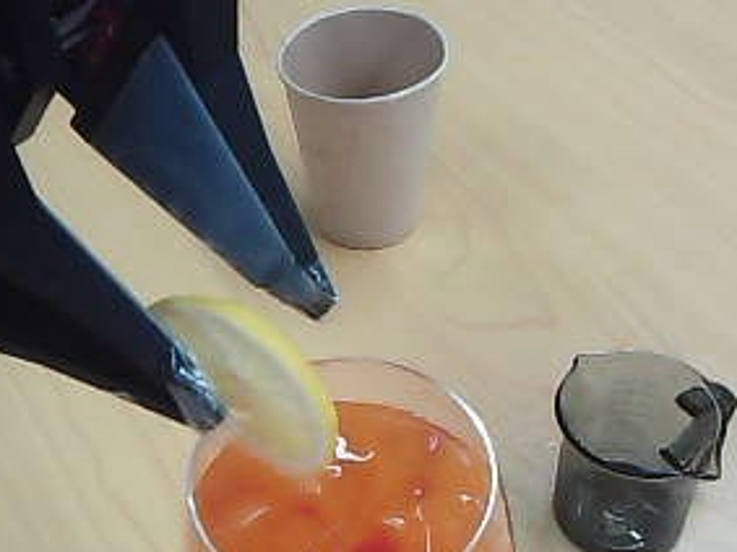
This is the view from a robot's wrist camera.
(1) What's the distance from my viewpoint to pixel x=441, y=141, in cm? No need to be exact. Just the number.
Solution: 64
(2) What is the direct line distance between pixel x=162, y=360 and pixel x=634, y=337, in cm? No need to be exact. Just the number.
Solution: 35
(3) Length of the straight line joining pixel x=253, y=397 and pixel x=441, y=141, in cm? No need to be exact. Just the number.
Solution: 41
